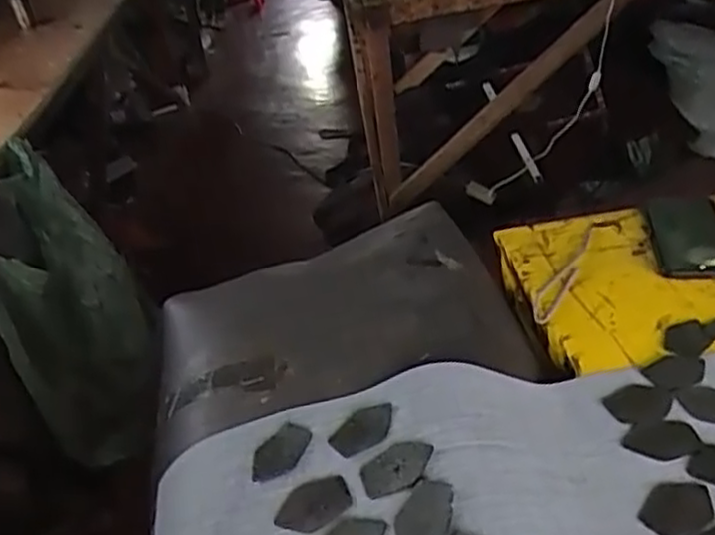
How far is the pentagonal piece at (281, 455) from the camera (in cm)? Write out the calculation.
Opposite edges: (252, 479), (308, 429)
Physical size ~ 5.7 cm
Size in the image = sqrt((308 - 252)**2 + (479 - 429)**2) = 75 px
Focal length ~ 740 px
Depth = focal length * physical size / size in the image = 740 * 5.7 / 75 = 56.2 cm
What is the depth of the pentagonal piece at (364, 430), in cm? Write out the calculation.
Opposite edges: (328, 442), (392, 410)
Physical size ~ 5.5 cm
Size in the image = sqrt((392 - 328)**2 + (442 - 410)**2) = 72 px
Depth = focal length * physical size / size in the image = 740 * 5.5 / 72 = 56.5 cm
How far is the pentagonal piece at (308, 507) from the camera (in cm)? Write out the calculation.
Opposite edges: (275, 524), (347, 487)
Physical size ~ 5.7 cm
Size in the image = sqrt((347 - 275)**2 + (524 - 487)**2) = 81 px
Depth = focal length * physical size / size in the image = 740 * 5.7 / 81 = 52.1 cm
